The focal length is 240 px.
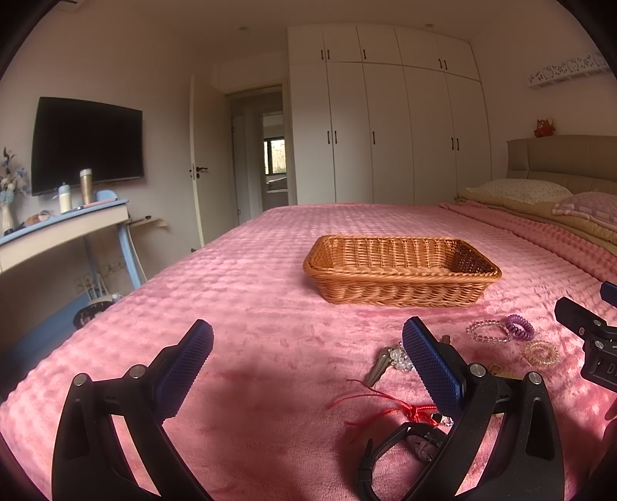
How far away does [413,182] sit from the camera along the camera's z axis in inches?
80.03

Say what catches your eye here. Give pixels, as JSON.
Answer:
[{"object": "desk", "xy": [58, 231]}, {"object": "empty wicker basket", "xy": [401, 270]}, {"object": "black band", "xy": [389, 455]}, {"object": "red string", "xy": [389, 409]}]

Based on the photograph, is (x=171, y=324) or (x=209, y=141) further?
(x=209, y=141)

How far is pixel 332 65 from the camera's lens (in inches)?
68.47

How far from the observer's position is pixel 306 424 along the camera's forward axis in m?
0.148

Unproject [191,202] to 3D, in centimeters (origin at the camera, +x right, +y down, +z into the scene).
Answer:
(-113.7, -51.3, 206.7)

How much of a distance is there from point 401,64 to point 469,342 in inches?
100.83

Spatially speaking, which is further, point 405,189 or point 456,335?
point 405,189

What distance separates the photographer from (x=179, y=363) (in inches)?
2.84

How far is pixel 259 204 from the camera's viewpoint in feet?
13.166

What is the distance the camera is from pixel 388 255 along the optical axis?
43.7cm

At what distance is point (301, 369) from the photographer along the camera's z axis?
0.210 m

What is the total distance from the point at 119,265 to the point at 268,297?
4.920 ft

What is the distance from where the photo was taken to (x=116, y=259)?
1.211 meters

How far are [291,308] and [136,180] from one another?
1777 mm

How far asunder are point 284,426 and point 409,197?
89.63 inches

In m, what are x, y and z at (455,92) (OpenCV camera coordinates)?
(1.514, -1.673, 1.651)

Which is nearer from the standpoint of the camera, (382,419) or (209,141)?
(382,419)
